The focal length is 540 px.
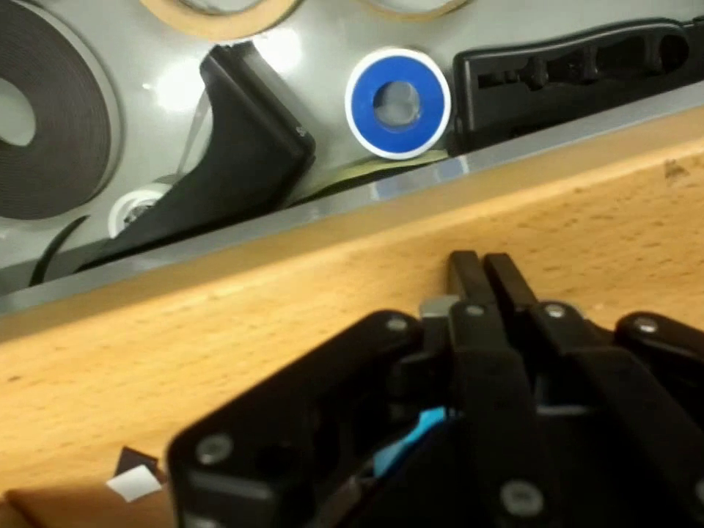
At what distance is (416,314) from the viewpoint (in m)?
0.173

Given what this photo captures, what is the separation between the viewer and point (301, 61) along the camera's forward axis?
0.923 ft

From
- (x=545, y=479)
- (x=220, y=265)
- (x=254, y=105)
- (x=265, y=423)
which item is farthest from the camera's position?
(x=254, y=105)

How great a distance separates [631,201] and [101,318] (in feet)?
0.559

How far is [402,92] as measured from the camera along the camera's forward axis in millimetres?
282

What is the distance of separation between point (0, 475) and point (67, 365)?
5.9 centimetres

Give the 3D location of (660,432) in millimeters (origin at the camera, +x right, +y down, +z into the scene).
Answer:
(45, 25, 76)

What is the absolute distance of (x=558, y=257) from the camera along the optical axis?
6.42 inches

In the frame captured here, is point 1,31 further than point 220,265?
Yes

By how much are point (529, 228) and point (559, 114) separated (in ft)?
0.438

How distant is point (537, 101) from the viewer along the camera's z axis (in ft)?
0.865

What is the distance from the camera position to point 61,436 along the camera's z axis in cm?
19.9

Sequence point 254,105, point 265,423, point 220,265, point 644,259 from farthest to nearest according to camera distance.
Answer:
point 254,105, point 220,265, point 644,259, point 265,423

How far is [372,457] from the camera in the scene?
0.117m

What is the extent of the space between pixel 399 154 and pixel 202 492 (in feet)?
0.749

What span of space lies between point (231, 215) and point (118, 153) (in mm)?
86

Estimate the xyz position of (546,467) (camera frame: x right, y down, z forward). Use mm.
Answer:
(26, 27, 71)

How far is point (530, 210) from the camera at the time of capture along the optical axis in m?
0.158

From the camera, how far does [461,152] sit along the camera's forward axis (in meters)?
0.280

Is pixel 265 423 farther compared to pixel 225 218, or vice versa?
pixel 225 218

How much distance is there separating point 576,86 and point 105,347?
0.777 ft

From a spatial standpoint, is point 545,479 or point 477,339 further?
point 477,339

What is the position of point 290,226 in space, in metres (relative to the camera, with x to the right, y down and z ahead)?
(-0.023, -0.014, 0.208)
